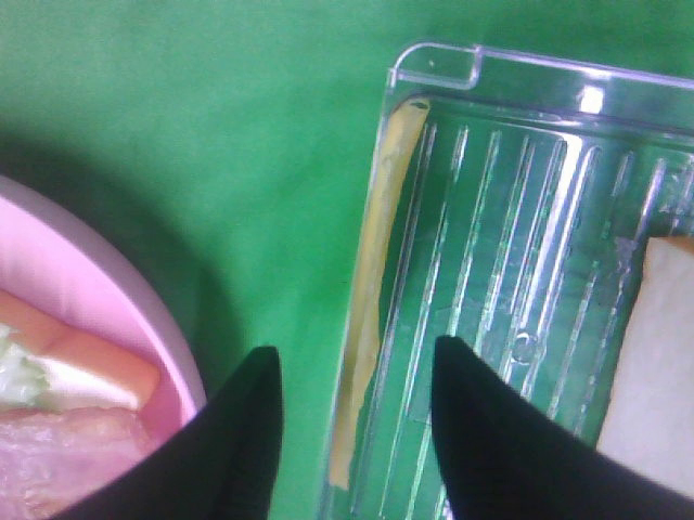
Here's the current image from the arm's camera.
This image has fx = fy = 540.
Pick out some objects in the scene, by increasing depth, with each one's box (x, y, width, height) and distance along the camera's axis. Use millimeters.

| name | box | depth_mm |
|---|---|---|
| yellow food strip | [330, 99, 99, 391] | 180 |
| bread slice | [597, 237, 97, 259] | 182 |
| green lettuce | [0, 323, 49, 85] | 186 |
| bread slice | [0, 290, 160, 121] | 190 |
| clear plastic container | [322, 43, 372, 477] | 190 |
| pink meat slice | [0, 407, 156, 113] | 192 |
| pink bowl | [0, 176, 205, 264] | 197 |

